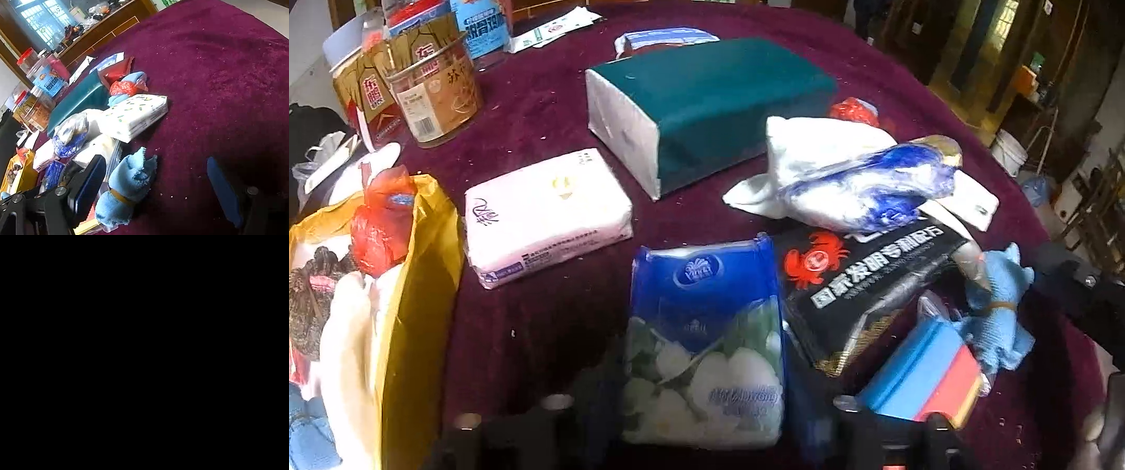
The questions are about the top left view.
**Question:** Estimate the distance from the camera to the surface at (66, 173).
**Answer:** 18.3 cm

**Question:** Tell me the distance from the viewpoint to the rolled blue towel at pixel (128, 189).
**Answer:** 13.0 cm

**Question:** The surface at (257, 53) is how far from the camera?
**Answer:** 16.6 cm

